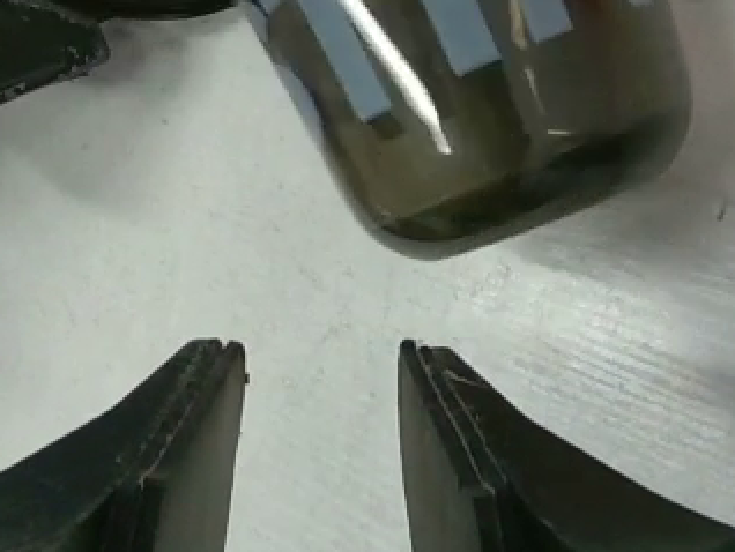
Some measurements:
<question>how far between the surface at (701,250) and the surface at (479,255)</question>
<answer>The 3D distance between the surface at (701,250) and the surface at (479,255) comes to 5 centimeters.</answer>
<question>how far the surface at (299,202) from the surface at (329,24)</question>
<answer>A straight line from the surface at (299,202) to the surface at (329,24) would be 11 centimeters long.</answer>
<question>From the camera's point of view, which is nearer: the surface at (542,86) or the surface at (701,250)?</question>
<answer>In the comparison between the surface at (542,86) and the surface at (701,250), the closer to the camera is the surface at (542,86).</answer>
<question>If you measured straight from the surface at (45,114) to the surface at (542,86) with a ruler, what would you get?</question>
<answer>A straight line from the surface at (45,114) to the surface at (542,86) would be 23 centimeters long.</answer>
